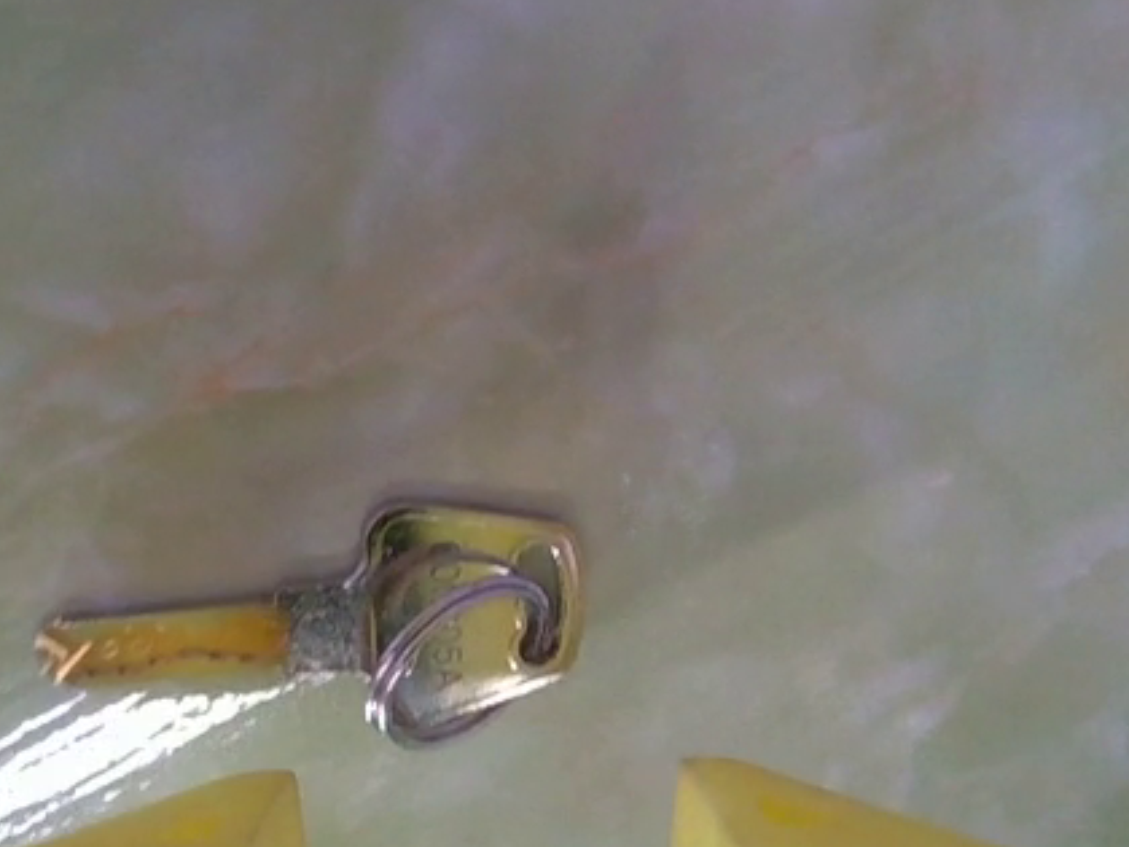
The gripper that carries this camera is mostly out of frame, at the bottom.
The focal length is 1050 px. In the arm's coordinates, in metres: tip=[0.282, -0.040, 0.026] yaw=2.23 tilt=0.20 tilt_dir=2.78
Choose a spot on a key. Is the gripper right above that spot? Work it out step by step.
Key: at (307, 633)
Where the gripper would land: (455, 691)
Offset right in the image: about -0.015 m
Offset up in the image: about 0.009 m
Image right, in the arm's axes = (cos(yaw), sin(yaw)) = (cos(2.23), sin(2.23)) = (-0.612, 0.790)
Image up, in the arm's axes = (-sin(yaw), cos(yaw)) = (-0.790, -0.612)
Move = offset right * image right + offset up * image up = -0.015 * (-0.612, 0.790) + 0.009 * (-0.790, -0.612) = (0.002, -0.017) m
Target = tip + move = (0.282, -0.040) + (0.002, -0.017) = (0.284, -0.057) m
Distance to move = sqrt(0.002^2 + (-0.017)^2) = 0.017 m
Lined up (within 0.02 m)? 0.017 < 0.02, so yes
